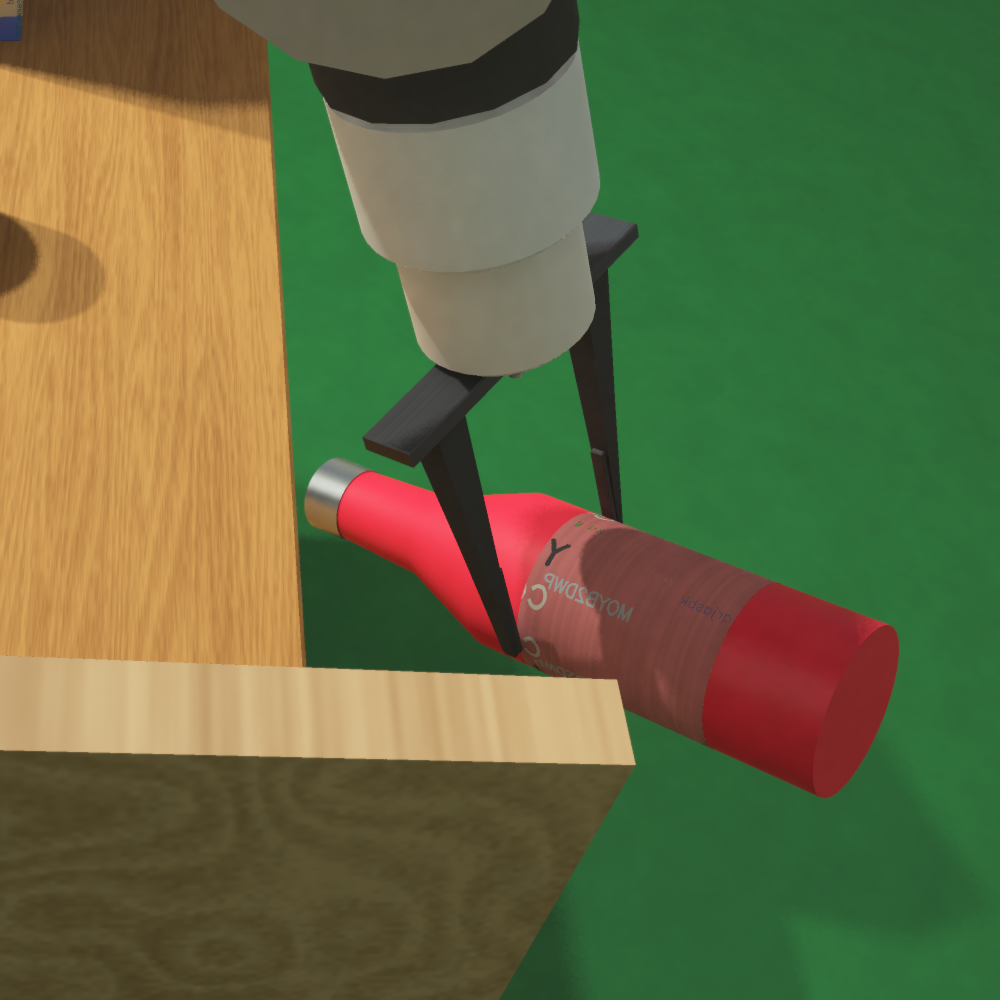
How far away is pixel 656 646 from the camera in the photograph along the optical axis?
1.679ft

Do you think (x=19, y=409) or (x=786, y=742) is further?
(x=19, y=409)

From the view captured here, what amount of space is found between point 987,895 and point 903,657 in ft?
0.88

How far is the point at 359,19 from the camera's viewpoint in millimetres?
359

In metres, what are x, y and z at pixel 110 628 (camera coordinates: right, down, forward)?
(-0.152, 0.050, 0.610)

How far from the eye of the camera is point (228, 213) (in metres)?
0.80

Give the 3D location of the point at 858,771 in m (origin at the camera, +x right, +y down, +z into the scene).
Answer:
(0.344, 0.260, 1.498)

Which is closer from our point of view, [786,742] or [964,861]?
[786,742]

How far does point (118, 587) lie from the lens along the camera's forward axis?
624 millimetres

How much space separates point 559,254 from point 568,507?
140mm

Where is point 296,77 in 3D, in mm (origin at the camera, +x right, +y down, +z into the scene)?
(-265, -549, 2031)

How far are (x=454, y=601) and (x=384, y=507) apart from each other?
2.08 inches

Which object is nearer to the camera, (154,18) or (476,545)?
(476,545)

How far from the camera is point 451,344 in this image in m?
0.46

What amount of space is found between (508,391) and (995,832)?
68.1cm

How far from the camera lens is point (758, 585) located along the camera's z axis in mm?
515

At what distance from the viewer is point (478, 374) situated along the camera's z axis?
0.46m

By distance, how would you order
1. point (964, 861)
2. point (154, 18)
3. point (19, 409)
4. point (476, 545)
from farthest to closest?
point (964, 861) > point (154, 18) > point (19, 409) > point (476, 545)

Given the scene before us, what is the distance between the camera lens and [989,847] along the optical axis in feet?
4.84

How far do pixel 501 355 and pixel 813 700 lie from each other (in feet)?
0.47

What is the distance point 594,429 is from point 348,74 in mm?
190

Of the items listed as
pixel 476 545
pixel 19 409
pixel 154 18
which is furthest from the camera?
pixel 154 18

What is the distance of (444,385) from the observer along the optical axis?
0.47 meters
